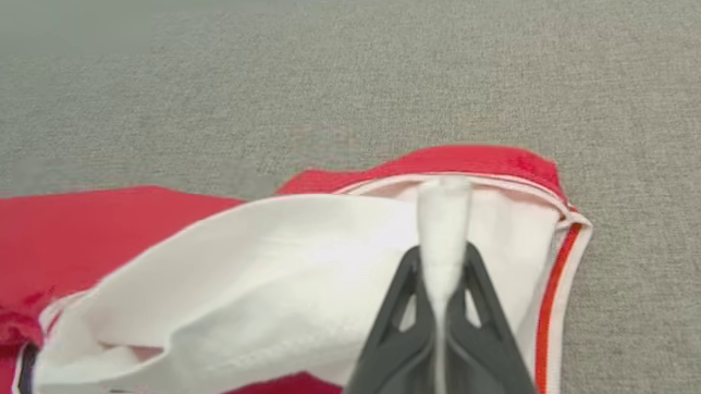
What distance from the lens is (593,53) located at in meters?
0.25

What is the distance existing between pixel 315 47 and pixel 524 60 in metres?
0.12

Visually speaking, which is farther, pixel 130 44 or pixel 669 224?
pixel 130 44

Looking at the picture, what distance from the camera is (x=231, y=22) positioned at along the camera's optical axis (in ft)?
1.15

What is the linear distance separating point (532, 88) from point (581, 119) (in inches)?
1.18

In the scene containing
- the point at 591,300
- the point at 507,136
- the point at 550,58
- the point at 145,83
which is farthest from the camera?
the point at 145,83

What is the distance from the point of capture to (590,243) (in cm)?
17.7

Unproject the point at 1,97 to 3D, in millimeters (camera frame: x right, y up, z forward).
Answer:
(-200, 58, 333)

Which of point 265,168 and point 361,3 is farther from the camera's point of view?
point 361,3

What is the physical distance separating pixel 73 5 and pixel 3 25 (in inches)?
5.25

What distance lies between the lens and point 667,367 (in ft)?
0.48

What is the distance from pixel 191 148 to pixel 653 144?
7.89 inches

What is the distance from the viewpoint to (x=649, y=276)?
165 millimetres

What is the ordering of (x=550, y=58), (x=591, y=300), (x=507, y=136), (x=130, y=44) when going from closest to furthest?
1. (x=591, y=300)
2. (x=507, y=136)
3. (x=550, y=58)
4. (x=130, y=44)

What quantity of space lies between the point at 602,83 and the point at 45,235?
0.22 m

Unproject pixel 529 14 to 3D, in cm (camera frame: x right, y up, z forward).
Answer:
(9.9, 10.1, 28.5)

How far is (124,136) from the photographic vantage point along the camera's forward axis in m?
0.27

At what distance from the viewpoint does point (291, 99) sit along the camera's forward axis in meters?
0.27

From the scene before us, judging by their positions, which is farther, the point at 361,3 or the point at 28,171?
the point at 361,3

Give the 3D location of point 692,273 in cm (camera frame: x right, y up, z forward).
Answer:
(11.0, -2.6, 16.2)

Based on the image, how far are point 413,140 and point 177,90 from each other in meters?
0.14

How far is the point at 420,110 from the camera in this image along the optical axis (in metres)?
0.24

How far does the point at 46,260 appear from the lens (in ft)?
0.57
